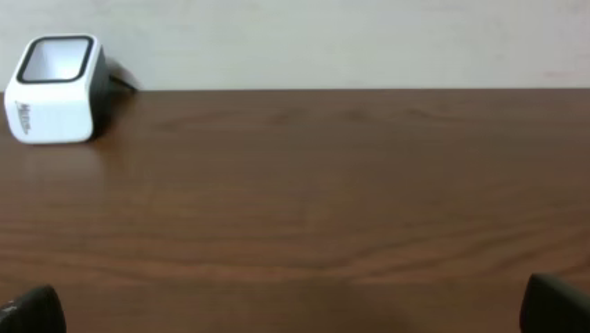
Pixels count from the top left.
**camera to the spot at column 578, row 214 longer than camera to the spot at column 287, row 43? Answer yes or no.**
No

**Find the distance between the spot at column 272, row 294 and the camera. Roughly is fine.**
310 millimeters

**What's the z-distance of the spot at column 72, row 89 from the camera? Roughly is fine.**
455 millimeters

**When you look at this picture and think about how far things are from the camera, which would you say is nearer, the spot at column 497, row 6 or the spot at column 270, row 314?**
The spot at column 270, row 314

**Report the depth value at the spot at column 353, row 29. Roughly is fine.**
569 millimeters

**Please give distance of the spot at column 72, row 89 from the spot at column 497, row 6. Roughly is fine.**
508 millimeters

